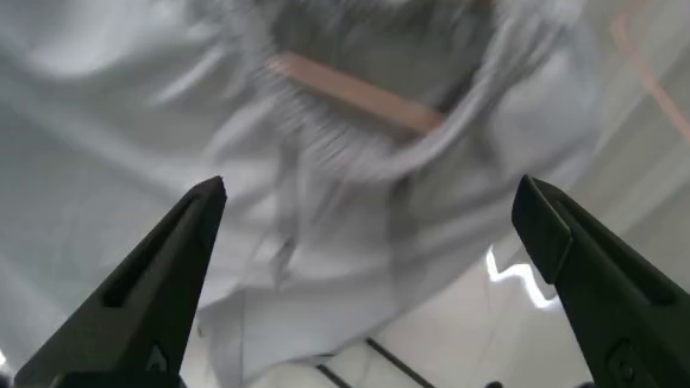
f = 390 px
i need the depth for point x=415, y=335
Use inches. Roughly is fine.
That's 43 inches.
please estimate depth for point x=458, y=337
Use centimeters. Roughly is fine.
Estimated at 110 centimeters.
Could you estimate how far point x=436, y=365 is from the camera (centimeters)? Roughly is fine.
I'd say 104 centimeters.
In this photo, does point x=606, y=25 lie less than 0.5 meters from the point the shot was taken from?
No.
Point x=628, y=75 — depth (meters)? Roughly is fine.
0.82 meters.
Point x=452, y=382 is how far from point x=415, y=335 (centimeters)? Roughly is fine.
I get 15 centimeters.
